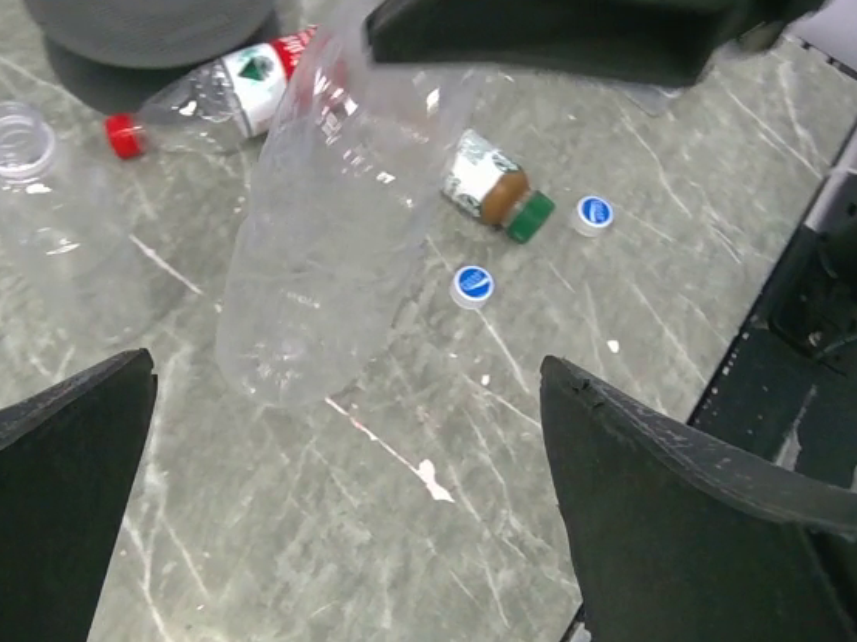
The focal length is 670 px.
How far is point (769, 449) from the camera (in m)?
0.484
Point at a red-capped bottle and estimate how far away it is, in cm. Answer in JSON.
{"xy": [212, 109], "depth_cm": 51.0}
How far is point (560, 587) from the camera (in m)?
0.428
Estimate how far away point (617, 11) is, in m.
0.155
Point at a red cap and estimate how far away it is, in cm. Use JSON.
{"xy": [121, 127], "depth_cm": 50.1}
